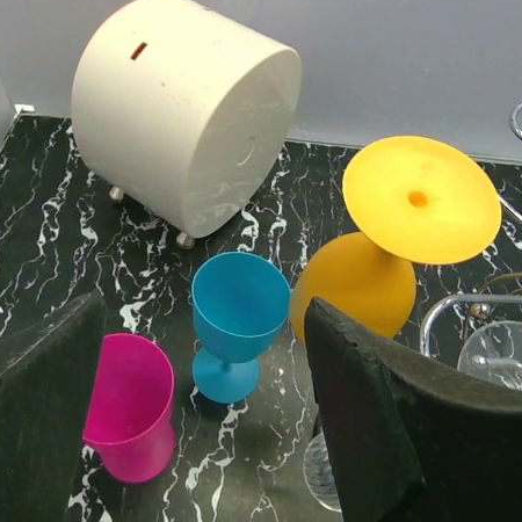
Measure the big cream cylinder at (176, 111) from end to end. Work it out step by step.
True span ~ 21.8 cm
Edges: (134, 197), (224, 17)
Apparent span = sqrt((224 - 134)**2 + (197 - 17)**2) = 201 px
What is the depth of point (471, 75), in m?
0.658
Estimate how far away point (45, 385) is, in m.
0.096
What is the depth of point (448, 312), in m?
0.561
